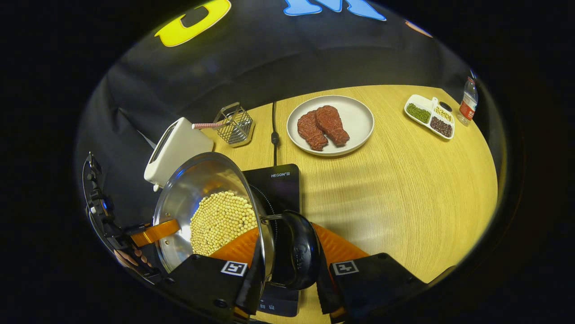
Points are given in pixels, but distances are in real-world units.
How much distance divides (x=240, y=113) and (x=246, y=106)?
0.413ft

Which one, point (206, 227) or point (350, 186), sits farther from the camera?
point (350, 186)

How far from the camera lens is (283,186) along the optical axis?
0.217 m

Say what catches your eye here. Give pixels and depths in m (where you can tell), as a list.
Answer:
- black power cord [273,135]
- small plastic bottle [468,101]
- red-and-white striped straw [207,126]: 0.300 m
- small wire basket [237,124]
- wooden table [395,189]: 0.194 m
- round white plate [360,119]: 0.288 m

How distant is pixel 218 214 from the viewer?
185mm

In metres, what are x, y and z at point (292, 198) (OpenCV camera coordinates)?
(0.005, 0.054, 0.202)

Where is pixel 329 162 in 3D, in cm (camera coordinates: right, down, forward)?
(7.9, -0.7, 26.9)

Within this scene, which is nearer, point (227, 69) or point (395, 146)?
point (395, 146)

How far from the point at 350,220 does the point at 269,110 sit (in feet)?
1.364

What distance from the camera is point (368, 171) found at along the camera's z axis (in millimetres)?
230

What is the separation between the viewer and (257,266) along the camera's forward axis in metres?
0.067

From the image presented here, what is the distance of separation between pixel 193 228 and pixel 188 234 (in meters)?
0.026

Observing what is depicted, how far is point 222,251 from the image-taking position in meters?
0.078

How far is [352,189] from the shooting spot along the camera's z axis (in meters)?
0.225

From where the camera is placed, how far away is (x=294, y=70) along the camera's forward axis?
13.76 inches

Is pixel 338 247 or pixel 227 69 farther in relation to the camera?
pixel 227 69

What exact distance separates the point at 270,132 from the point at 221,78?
285 mm

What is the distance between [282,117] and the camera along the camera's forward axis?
1.274ft
